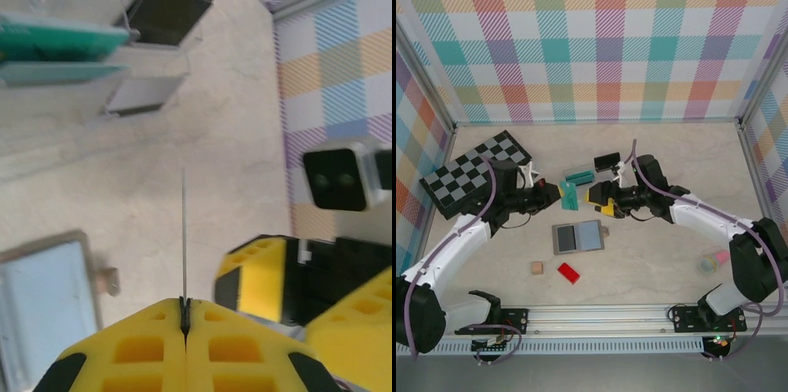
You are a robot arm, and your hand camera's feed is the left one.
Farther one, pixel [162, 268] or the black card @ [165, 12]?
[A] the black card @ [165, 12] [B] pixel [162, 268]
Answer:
[B] pixel [162, 268]
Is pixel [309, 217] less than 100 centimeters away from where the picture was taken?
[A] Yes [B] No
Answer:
[A] Yes
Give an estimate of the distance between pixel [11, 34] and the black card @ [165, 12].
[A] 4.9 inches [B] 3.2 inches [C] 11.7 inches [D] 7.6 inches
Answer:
[A] 4.9 inches
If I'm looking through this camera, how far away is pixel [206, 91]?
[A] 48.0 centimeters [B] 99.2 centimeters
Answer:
[A] 48.0 centimeters
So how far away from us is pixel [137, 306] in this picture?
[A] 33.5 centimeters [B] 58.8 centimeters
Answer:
[A] 33.5 centimeters
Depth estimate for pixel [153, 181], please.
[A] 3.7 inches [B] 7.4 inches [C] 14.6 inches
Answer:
[C] 14.6 inches
